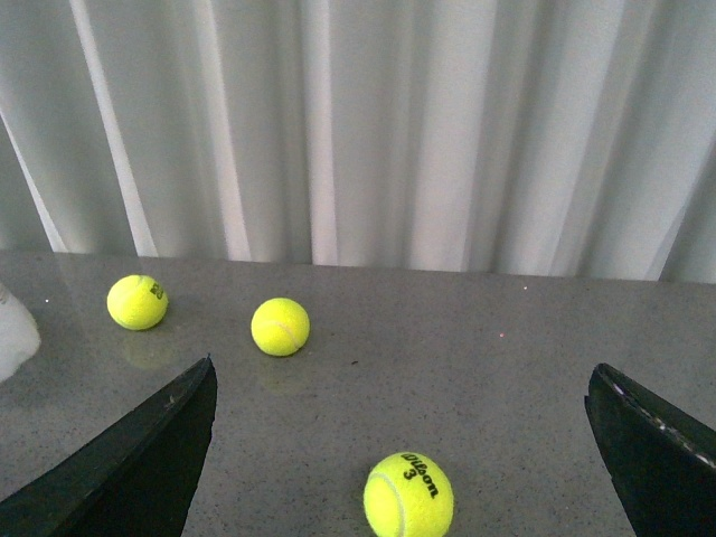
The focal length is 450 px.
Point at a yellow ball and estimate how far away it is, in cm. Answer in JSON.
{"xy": [408, 500], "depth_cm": 31.4}
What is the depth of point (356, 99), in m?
0.59
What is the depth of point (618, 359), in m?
0.54
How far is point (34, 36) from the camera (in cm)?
59.0
